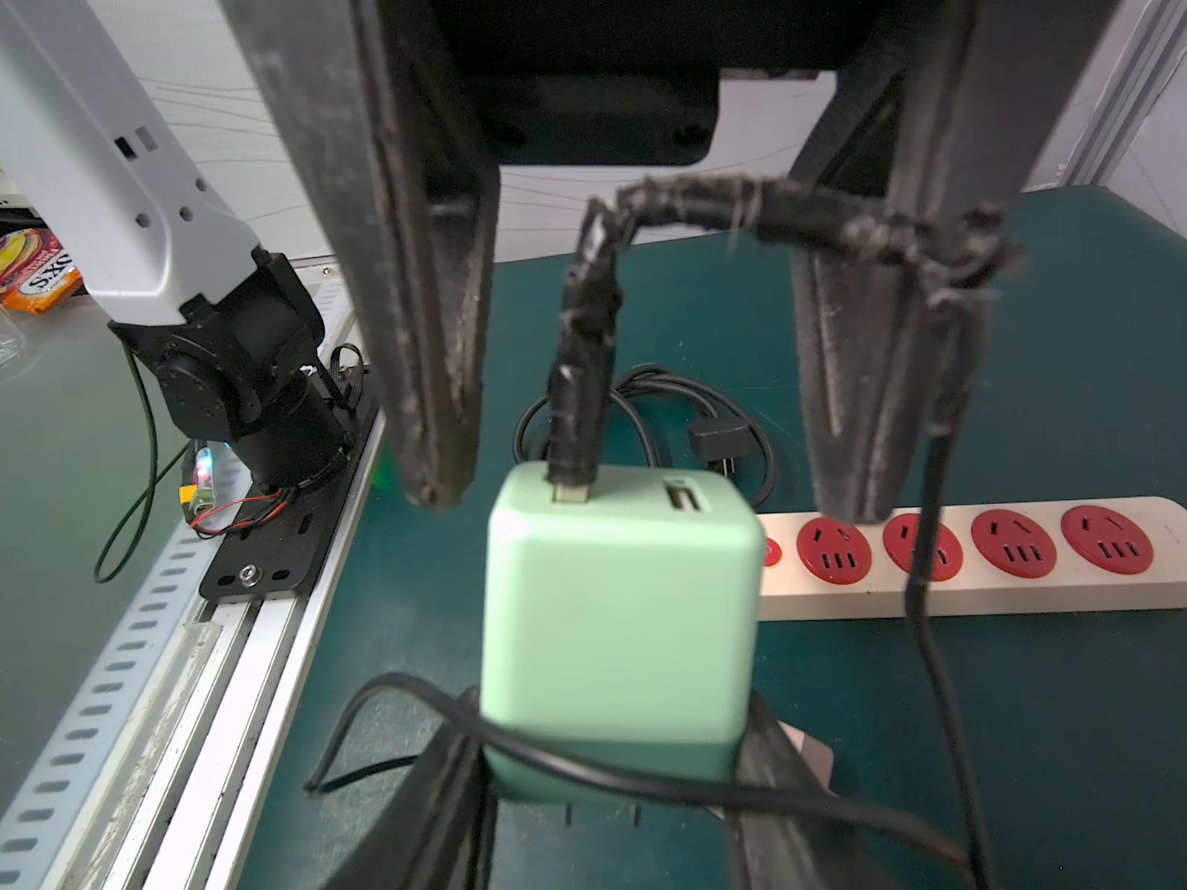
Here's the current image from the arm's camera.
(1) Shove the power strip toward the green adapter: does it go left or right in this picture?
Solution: left
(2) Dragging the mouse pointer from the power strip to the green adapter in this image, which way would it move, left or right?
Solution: left
